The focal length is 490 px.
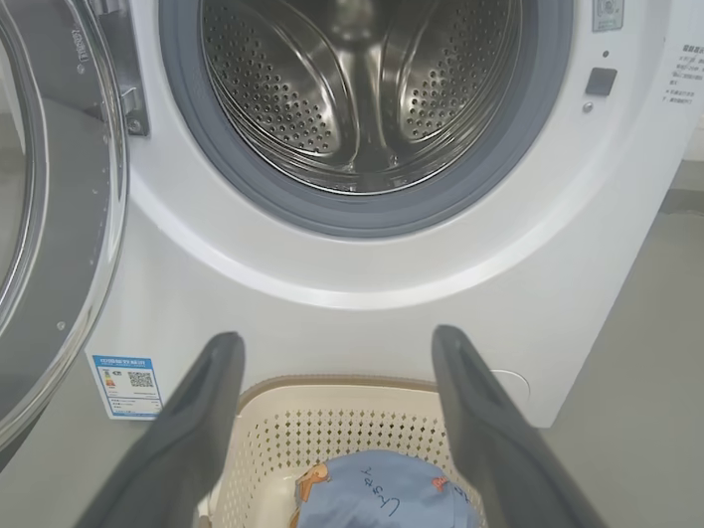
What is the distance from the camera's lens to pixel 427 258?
1.693ft

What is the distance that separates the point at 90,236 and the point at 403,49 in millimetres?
310

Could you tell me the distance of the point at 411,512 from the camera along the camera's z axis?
442 mm

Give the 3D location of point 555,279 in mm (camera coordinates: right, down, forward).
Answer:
(215, 19, 516)

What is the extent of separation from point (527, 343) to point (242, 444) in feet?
1.12

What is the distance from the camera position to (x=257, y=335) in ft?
1.76

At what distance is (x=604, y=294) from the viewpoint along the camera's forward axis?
52.9 centimetres

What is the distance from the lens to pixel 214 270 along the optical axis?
1.616 ft

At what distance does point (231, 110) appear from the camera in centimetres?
44.6

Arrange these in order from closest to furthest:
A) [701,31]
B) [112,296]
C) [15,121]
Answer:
[15,121] → [701,31] → [112,296]

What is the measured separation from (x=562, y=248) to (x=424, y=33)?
0.25 metres

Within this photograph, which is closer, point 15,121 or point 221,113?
point 15,121

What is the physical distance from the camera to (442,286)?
0.52 m

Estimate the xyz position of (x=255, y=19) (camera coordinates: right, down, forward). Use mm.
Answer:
(-83, -208, 426)

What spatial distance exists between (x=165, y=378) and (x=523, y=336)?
1.382 ft

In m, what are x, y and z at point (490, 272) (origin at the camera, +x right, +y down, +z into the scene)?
(0.144, 0.011, 0.511)

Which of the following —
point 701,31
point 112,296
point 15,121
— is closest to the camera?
point 15,121

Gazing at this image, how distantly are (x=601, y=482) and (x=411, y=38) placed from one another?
0.58 m

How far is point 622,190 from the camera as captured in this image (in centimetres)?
46.4

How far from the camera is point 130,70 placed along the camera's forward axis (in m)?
0.40

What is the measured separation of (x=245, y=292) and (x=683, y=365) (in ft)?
2.50

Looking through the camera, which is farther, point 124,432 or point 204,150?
point 124,432

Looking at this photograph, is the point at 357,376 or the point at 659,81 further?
the point at 357,376
